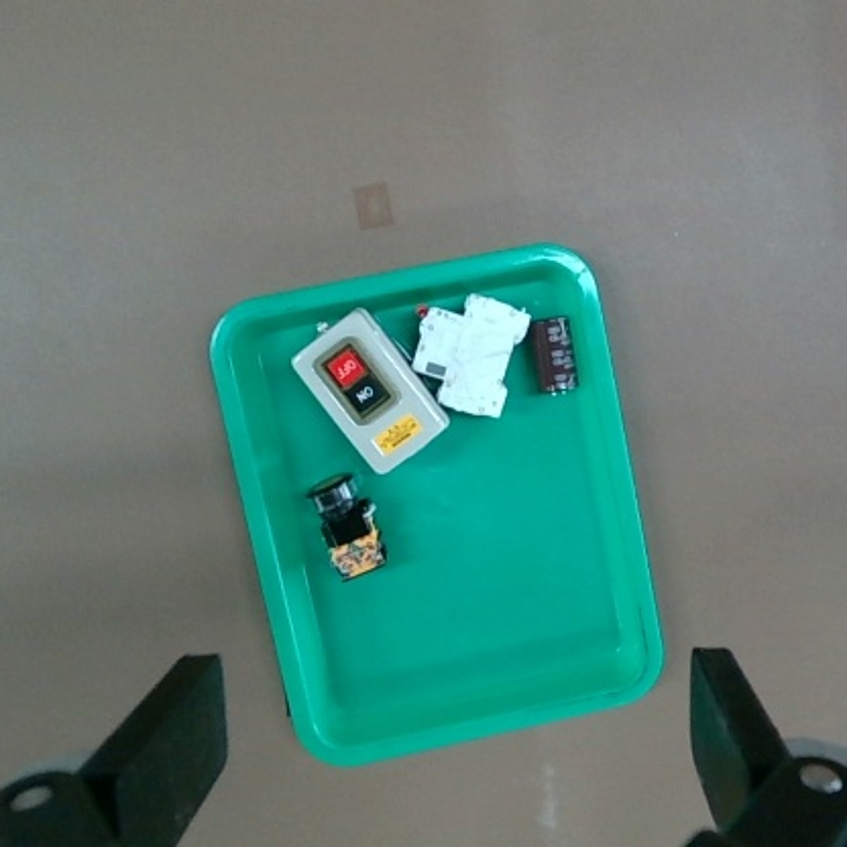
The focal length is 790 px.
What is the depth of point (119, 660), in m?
0.559
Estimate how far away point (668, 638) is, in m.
0.587
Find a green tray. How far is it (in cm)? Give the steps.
Location: (507, 613)
Endpoints: (393, 273), (486, 736)
Size in pixels = √((486 − 393)² + (736 − 273)²) = 472 px
True size ≈ 33.0 cm
Depth = focal length × true size ÷ size in pixels = 790 × 33.0 ÷ 472 = 55.2 cm
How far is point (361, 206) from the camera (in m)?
0.547
